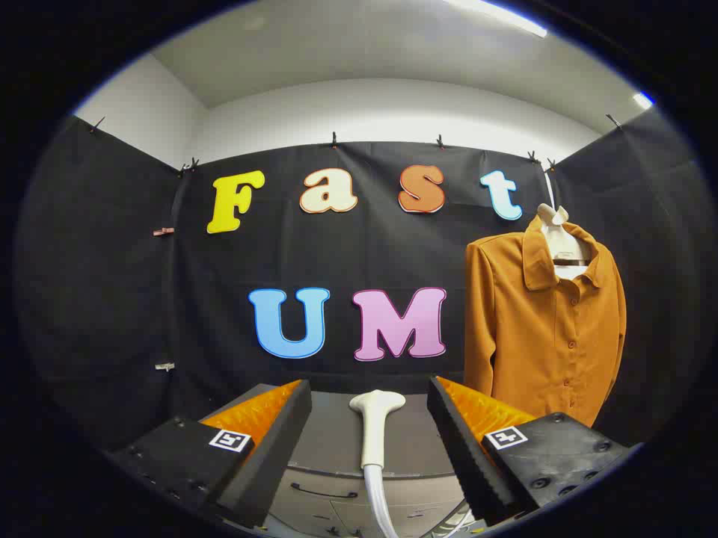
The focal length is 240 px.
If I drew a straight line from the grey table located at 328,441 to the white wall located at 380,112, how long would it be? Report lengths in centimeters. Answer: approx. 155.1 cm
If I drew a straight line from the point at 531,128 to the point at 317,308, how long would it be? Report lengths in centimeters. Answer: approx. 182.8 cm
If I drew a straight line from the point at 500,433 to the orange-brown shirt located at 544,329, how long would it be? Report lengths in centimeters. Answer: approx. 43.4 cm
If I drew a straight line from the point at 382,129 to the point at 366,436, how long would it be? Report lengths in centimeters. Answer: approx. 136.0 cm
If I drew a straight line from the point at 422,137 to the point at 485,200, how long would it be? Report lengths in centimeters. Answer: approx. 49.0 cm
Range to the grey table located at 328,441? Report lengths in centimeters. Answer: approx. 36.1 cm
